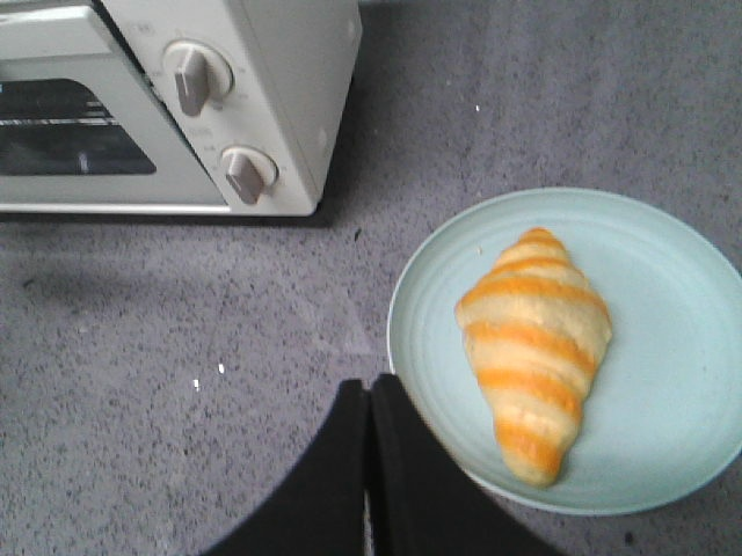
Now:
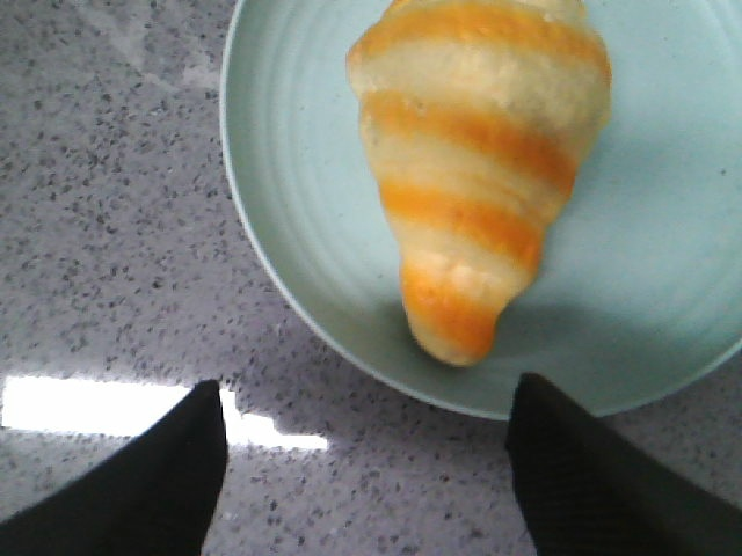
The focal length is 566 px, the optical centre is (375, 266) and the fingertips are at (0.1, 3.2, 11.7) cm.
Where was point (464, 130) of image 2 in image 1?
[519, 336]
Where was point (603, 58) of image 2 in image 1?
[598, 301]
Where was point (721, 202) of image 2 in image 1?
[707, 387]
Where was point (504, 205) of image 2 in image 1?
[549, 377]
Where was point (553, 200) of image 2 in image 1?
[580, 377]
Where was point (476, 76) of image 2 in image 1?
[523, 310]
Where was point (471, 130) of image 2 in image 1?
[523, 336]
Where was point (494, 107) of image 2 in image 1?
[535, 324]
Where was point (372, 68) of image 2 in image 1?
[468, 311]
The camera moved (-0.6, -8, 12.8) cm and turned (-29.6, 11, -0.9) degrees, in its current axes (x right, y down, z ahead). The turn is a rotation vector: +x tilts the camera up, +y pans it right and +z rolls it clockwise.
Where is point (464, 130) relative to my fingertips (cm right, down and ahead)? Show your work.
In image 1: (519, 336)
Lens distortion: small
Without the rotation = (519, 336) rotated by (29.6, -11, 0.9) degrees = (412, 34)
Disparity in y = 34 - 130 = -96 px
Pixels from centre = 34 - 266 = -232 px
Depth = (focal length * move down - pixels from centre * move ahead) / disparity = (566 * (-8) - (-232) * 12.8) / (-96) = (-4528 - (-2969.6)) / (-96) = -1558.4 / (-96) = 16.2 cm
Right of the camera = (x - centre x) * depth / focal length = (464 - 375) * 16.2 / 566 = 2.5 cm
Down from the camera = (y - centre y) * depth / focal length = (130 - 266) * 16.2 / 566 = -3.9 cm
From the fingertips = (right, down, depth) - fingertips = (2.5, -3.9, 16.2) - (0.1, 3.2, 11.7) = (2.4, -7.1, 4.5) cm
Would the fingertips close on that exact spot? no
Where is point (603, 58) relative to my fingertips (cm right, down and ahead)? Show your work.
In image 1: (598, 301)
Lens distortion: small
Without the rotation = (598, 301) rotated by (29.6, -11, 0.9) degrees = (496, -2)
Disparity in x = 496 - 603 = -107 px
Pixels from centre = 496 - 375 = 121 px
Depth = (focal length * move right - pixels from centre * move ahead) / disparity = (566 * (-0.6) - 121 * 12.8) / (-107) = (-339.6 - 1548.8) / (-107) = -1888.4 / (-107) = 17.6 cm
Right of the camera = (x - centre x) * depth / focal length = (603 - 375) * 17.6 / 566 = 7.1 cm
Down from the camera = (y - centre y) * depth / focal length = (58 - 266) * 17.6 / 566 = -6.5 cm
From the fingertips = (right, down, depth) - fingertips = (7.1, -6.5, 17.6) - (0.1, 3.2, 11.7) = (7.0, -9.7, 5.9) cm
Would the fingertips close on that exact spot? no
